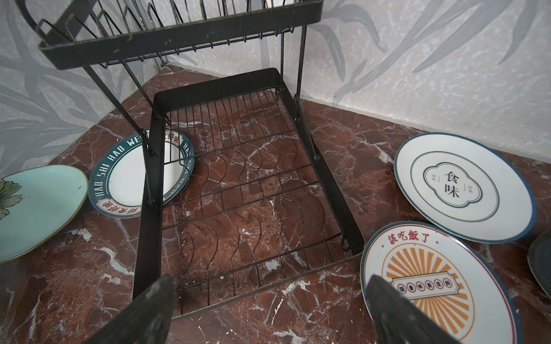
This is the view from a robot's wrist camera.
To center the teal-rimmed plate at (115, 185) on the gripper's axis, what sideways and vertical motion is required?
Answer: left: 31.0 cm, down: 10.6 cm
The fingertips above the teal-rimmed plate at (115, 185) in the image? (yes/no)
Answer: no
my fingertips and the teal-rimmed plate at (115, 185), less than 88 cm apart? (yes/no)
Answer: yes
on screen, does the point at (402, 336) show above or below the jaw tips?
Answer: below
